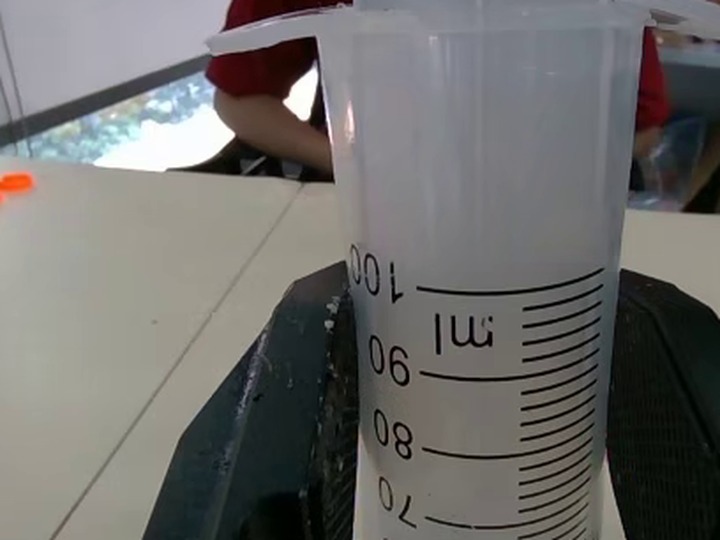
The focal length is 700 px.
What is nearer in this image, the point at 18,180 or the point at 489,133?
the point at 489,133

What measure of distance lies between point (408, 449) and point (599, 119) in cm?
4.4

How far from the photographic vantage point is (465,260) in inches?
2.86

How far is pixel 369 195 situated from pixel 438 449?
30mm

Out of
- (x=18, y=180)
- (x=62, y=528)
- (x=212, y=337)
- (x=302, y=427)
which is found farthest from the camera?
(x=18, y=180)

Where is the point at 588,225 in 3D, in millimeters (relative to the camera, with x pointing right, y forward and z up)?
(25, 73, 5)

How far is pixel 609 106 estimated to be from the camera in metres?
0.07

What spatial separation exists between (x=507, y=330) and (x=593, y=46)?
3.1 cm

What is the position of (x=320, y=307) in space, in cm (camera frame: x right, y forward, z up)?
(-0.4, 8.2, -0.4)

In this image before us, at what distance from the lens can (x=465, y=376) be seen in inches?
3.03

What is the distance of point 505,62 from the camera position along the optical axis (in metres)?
0.07

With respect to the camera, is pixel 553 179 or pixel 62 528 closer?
pixel 553 179

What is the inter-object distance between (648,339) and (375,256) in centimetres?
3.2

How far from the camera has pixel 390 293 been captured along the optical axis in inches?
3.08

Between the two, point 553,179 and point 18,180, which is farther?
point 18,180

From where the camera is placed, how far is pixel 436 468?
0.270ft

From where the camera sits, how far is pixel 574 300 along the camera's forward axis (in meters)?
0.07

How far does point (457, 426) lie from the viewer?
7.9 centimetres

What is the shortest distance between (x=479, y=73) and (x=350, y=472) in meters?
0.05

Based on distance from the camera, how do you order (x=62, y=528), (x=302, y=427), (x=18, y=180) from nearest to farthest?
(x=302, y=427)
(x=62, y=528)
(x=18, y=180)

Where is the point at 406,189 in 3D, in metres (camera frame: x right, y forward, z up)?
(0.005, 0.073, 0.008)

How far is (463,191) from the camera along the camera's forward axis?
71mm
